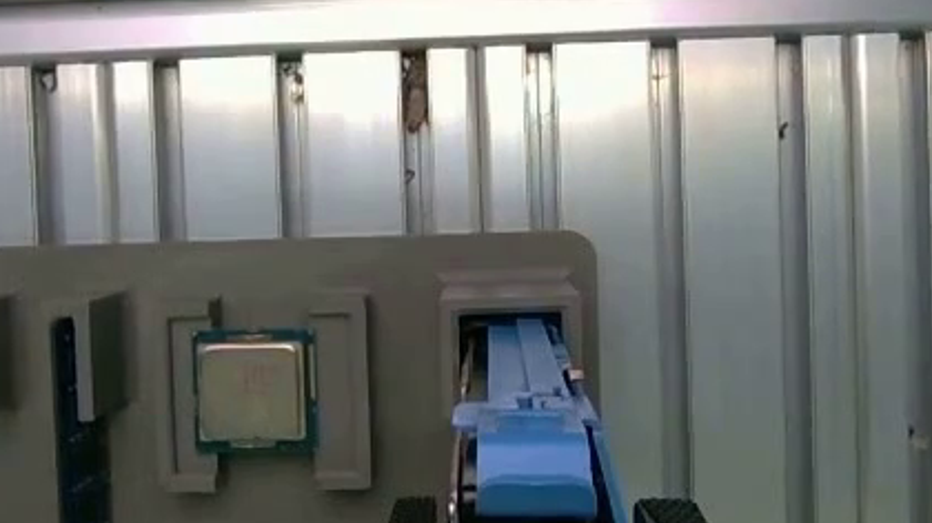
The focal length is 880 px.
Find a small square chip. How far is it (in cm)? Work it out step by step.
Location: (251, 373)
Edges: (254, 331), (254, 450)
Apparent size = 450 - 331 = 119 px
True size: about 3.6 cm
Depth = focal length * true size / apparent size = 880 * 3.6 / 119 = 26.6 cm
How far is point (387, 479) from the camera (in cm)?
27.4
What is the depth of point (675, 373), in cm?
28.2
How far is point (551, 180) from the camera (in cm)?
28.3
